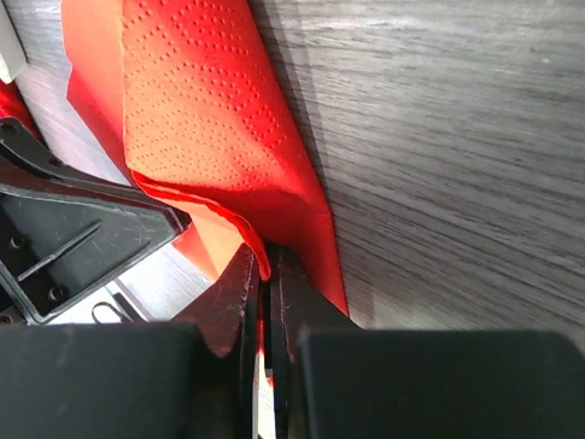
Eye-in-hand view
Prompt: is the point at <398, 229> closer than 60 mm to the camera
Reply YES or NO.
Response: NO

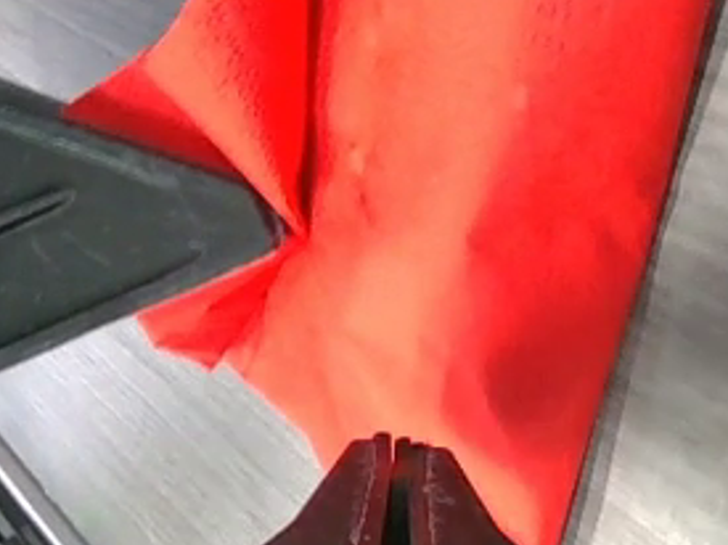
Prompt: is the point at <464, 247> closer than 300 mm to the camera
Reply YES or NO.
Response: YES

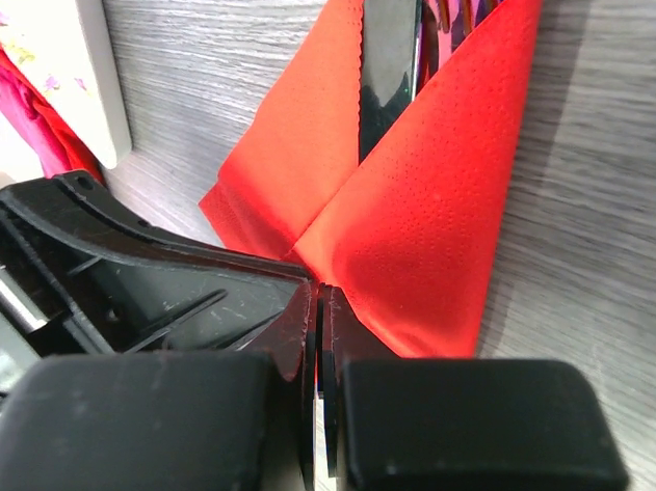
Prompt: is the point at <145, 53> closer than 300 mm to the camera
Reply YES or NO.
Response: YES

